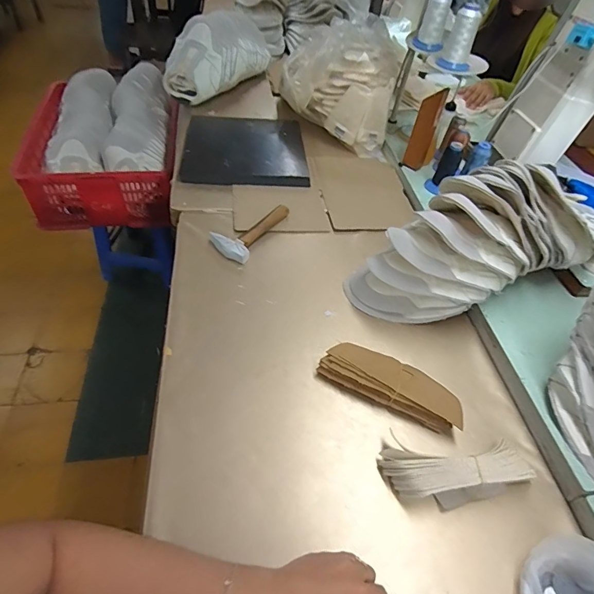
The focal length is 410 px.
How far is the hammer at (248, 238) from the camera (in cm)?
84.0
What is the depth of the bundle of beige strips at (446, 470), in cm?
52.8
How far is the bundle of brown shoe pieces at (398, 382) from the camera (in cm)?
60.8
